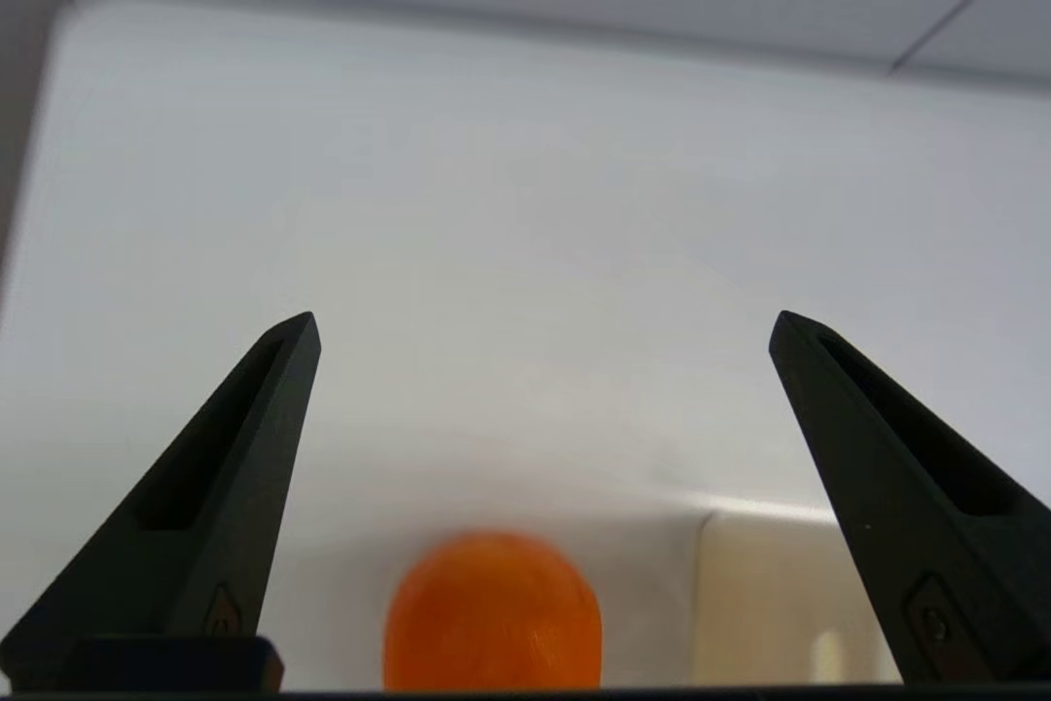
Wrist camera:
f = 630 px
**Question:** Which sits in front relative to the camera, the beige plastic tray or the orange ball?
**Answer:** The orange ball.

